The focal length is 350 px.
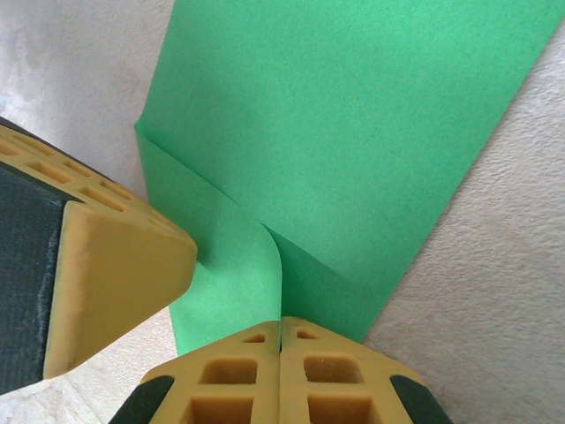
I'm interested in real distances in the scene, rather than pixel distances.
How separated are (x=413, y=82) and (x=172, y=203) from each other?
7.9 cm

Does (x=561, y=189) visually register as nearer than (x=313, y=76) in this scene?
Yes

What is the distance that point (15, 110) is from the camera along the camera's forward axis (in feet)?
0.551

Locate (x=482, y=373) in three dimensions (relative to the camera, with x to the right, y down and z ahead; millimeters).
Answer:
(42, 34, 71)

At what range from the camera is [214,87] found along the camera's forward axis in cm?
10.2

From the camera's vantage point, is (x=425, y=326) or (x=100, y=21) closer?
(x=425, y=326)

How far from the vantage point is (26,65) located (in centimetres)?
15.9

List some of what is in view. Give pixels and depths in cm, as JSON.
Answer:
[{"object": "paper", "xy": [353, 115], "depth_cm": 8.1}]

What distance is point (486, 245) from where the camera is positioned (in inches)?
2.72

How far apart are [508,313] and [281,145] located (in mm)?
63

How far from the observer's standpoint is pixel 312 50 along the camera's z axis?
8.5cm

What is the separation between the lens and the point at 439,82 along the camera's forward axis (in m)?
0.071

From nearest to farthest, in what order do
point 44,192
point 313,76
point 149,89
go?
point 44,192 < point 313,76 < point 149,89

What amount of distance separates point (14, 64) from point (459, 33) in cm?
19.1

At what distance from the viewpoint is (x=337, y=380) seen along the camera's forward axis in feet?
0.243

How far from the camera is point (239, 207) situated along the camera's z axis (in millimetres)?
99

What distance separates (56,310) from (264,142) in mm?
60

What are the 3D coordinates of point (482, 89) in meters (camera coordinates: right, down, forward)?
(0.039, -0.023, 0.067)
